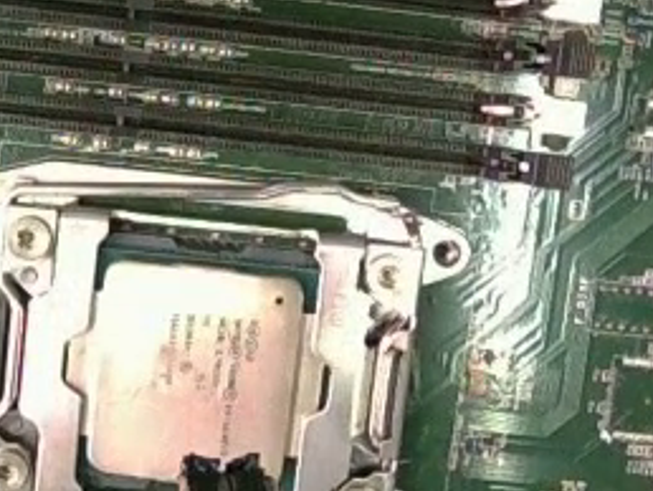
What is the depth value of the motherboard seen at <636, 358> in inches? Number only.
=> 8.6
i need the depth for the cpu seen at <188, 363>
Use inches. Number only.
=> 7.7
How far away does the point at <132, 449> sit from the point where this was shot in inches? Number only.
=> 7.8
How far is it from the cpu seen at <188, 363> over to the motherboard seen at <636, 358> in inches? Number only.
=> 3.6
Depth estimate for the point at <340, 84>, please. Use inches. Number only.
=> 7.8
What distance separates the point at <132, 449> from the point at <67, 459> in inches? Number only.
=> 0.5
